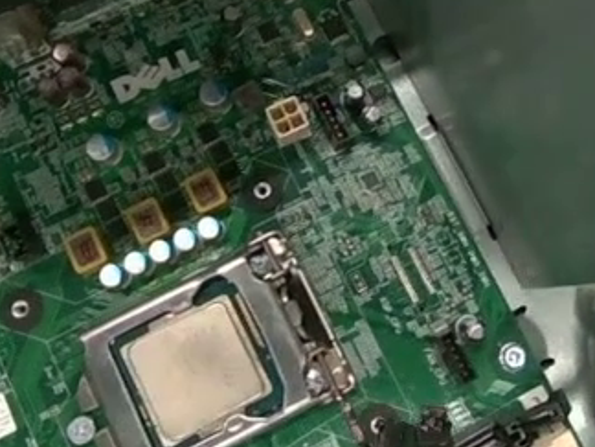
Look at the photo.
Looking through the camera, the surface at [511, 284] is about 0.223 m away.
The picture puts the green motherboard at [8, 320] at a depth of 0.216 m.
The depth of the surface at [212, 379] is 0.207 m.
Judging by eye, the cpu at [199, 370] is 0.207 m from the camera.
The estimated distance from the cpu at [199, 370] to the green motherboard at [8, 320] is 0.057 m.
